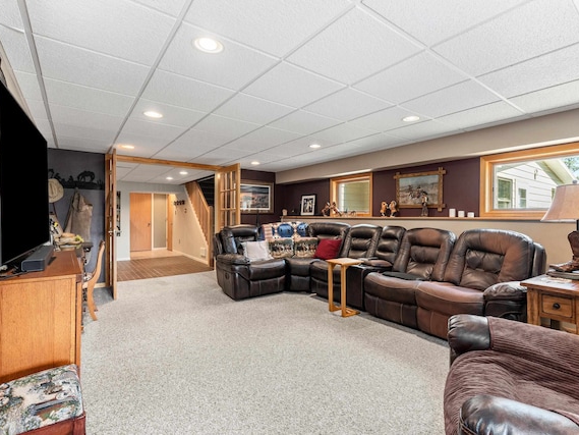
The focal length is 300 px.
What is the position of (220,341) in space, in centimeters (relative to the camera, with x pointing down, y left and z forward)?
(122, 67, 299)

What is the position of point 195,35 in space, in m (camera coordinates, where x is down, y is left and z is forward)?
(-1.07, 0.55, 1.79)

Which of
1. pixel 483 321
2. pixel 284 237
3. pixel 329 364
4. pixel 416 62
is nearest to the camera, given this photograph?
pixel 483 321

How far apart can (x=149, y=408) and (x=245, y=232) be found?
3.44 metres

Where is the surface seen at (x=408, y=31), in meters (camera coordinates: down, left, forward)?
(-1.07, -0.69, 1.73)

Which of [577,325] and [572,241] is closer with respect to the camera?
[577,325]

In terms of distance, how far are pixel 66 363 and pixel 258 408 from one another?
3.69 feet

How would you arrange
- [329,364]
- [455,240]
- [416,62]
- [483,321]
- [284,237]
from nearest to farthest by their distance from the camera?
1. [483,321]
2. [416,62]
3. [329,364]
4. [455,240]
5. [284,237]

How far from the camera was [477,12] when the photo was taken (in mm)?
1571

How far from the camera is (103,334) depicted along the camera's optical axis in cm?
322

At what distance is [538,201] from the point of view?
11.8 ft

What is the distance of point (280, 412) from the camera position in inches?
75.7

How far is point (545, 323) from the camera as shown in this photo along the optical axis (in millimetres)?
2767

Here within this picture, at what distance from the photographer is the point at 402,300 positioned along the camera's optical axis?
330cm

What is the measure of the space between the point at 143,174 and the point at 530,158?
745cm

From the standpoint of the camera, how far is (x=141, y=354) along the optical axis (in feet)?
9.04

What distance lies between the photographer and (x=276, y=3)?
1519 millimetres

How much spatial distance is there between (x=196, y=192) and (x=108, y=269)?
140 inches

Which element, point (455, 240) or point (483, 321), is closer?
point (483, 321)

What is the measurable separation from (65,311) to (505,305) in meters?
3.09

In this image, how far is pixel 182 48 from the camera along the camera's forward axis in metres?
1.93

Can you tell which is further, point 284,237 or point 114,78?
point 284,237

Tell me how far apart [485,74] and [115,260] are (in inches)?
202
